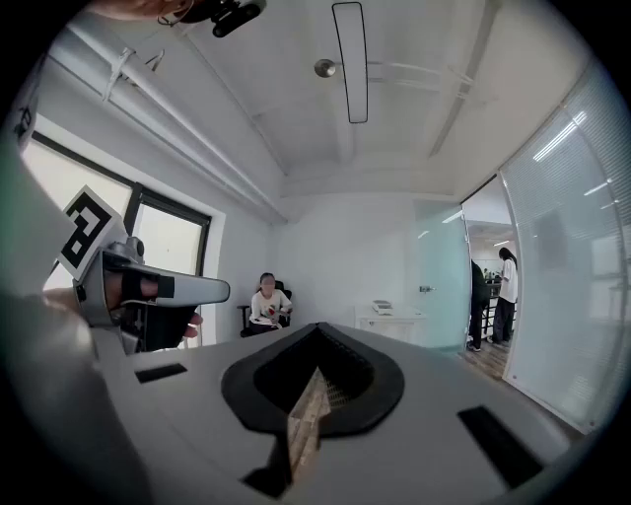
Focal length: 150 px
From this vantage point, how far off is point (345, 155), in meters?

It's roughly 2.378 meters from the lens.

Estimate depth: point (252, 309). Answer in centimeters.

Point (252, 309) sits about 156.1 centimeters away.

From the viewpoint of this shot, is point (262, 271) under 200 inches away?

Yes

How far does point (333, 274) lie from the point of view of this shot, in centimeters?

Approximately 219.8 centimeters.

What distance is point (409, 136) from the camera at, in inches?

Roughly 77.0 inches.

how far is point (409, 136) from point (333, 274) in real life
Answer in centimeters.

Around 271.3 centimeters, point to point.

